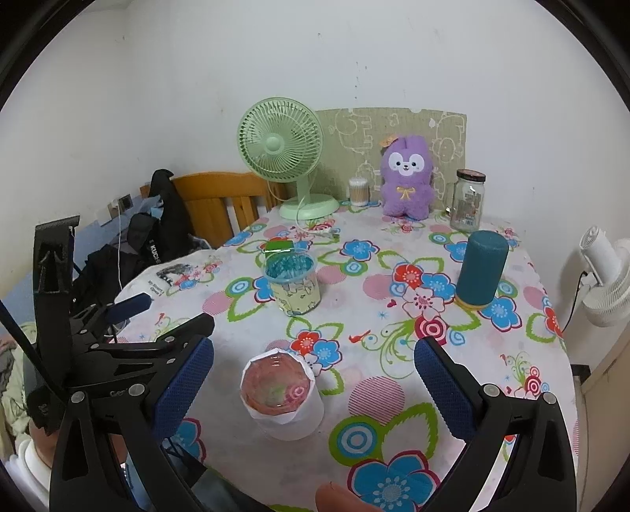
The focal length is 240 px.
**Question:** Tell me the distance between the camera and the green fan @ (x=293, y=158).
**Answer:** about 51.0 centimetres

**Question:** Could you figure out which of the spot at (x=237, y=281) and the purple plush toy @ (x=407, y=181) is farther away?
**Answer:** the purple plush toy @ (x=407, y=181)

**Question:** Find the distance between the spot at (x=451, y=138) and the camera.
**Answer:** about 49.4 centimetres

**Question:** in the picture how much farther away the spot at (x=222, y=287) is than the dark teal cup @ (x=480, y=274)
**Answer:** about 15.5 centimetres

**Question:** Farther one, the swab box @ (x=358, y=191) or the spot at (x=222, y=235)?
**Answer:** the spot at (x=222, y=235)

**Question:** whats closer to the camera the floral tablecloth @ (x=393, y=355) or the spot at (x=248, y=118)
**Answer:** the floral tablecloth @ (x=393, y=355)

**Question:** depth check: the spot at (x=292, y=437) beyond the spot at (x=279, y=156)? True or false?
**Answer:** false

